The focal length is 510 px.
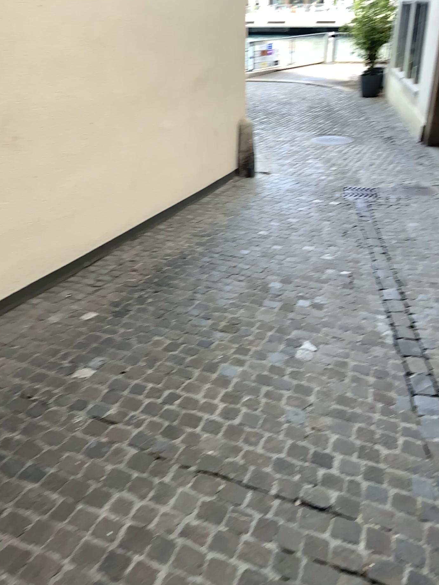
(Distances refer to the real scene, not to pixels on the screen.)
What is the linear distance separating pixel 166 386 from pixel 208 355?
0.35 m

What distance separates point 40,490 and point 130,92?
10.2 feet

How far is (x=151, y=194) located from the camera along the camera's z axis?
15.0 feet

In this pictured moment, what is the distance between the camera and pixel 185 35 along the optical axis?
4663 mm

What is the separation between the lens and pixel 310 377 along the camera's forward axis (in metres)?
2.58

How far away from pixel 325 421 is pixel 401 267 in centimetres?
205

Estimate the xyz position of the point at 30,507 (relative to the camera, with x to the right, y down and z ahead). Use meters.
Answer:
(-0.67, 0.77, 1.82)

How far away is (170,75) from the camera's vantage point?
179 inches

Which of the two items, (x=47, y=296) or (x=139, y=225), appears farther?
(x=139, y=225)

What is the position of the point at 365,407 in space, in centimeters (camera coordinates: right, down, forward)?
(68, 54, 237)

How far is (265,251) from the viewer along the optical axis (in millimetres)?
4160

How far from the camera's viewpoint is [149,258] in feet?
12.9

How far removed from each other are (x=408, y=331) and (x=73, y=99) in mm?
2611

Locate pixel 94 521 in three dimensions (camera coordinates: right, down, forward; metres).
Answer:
(-0.43, 0.79, 1.76)

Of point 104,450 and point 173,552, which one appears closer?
point 173,552

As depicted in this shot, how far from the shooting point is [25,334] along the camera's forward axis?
2873 mm

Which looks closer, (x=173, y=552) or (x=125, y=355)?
(x=173, y=552)

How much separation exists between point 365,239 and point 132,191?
2.09 metres

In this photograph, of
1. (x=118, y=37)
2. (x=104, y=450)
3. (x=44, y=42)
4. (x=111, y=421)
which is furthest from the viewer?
(x=118, y=37)

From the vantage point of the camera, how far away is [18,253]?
3127 mm

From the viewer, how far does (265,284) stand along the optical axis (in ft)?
11.8

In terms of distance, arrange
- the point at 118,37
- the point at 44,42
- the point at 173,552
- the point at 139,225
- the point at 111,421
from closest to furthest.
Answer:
1. the point at 173,552
2. the point at 111,421
3. the point at 44,42
4. the point at 118,37
5. the point at 139,225

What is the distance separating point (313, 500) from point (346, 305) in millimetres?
1689
